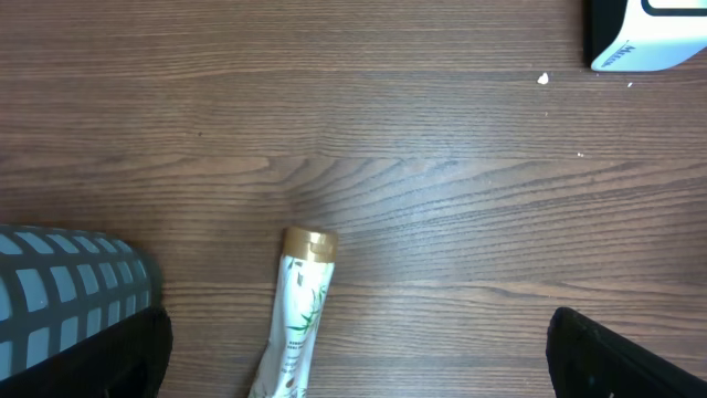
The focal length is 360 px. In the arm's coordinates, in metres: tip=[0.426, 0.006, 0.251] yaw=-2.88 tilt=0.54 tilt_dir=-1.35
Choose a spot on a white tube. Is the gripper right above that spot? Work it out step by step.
White tube: at (310, 244)
Where the gripper would land: (348, 256)
Error right in the picture ≈ -0.032 m
Error up in the picture ≈ 0.014 m
Picture right, in the arm's axes = (cos(yaw), sin(yaw)) = (cos(-2.88), sin(-2.88)) = (-0.966, -0.259)
Picture up, in the arm's axes = (-sin(yaw), cos(yaw)) = (0.259, -0.966)
Move = error right × picture right + error up × picture up = -0.032 × (-0.966, -0.259) + 0.014 × (0.259, -0.966) = (0.035, -0.005) m
New position = tip + move = (0.426, 0.006) + (0.035, -0.005) = (0.461, 0.001) m
Distance to move = √(0.035² + (-0.005)²) = 0.035 m
Lined up (within 0.02 m)? 0.035 ≥ 0.02, so no
